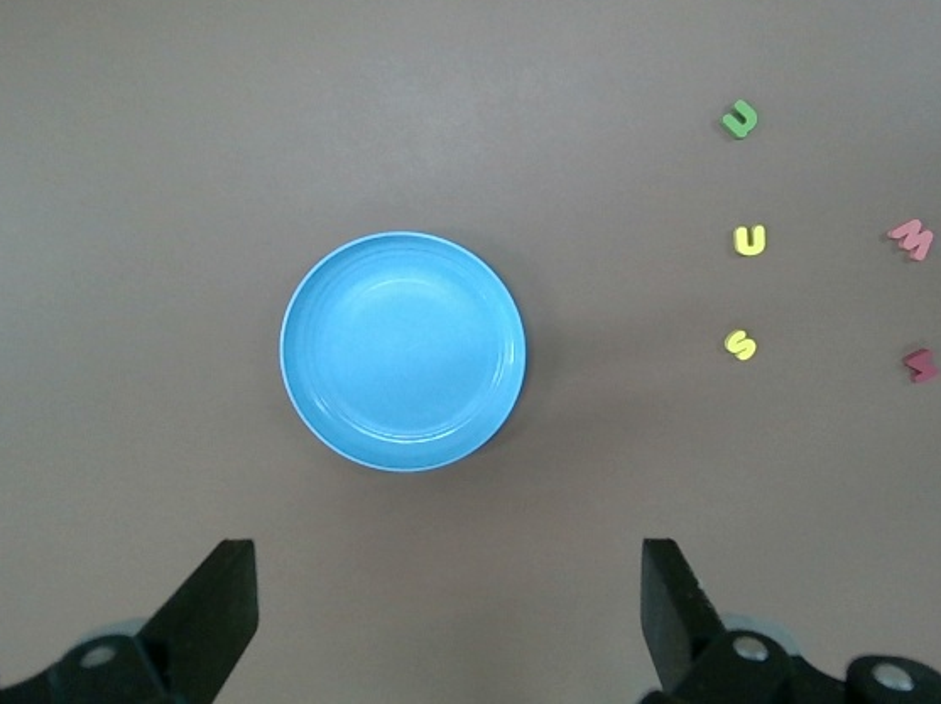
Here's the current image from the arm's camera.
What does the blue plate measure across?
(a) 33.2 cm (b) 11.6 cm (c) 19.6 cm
(c)
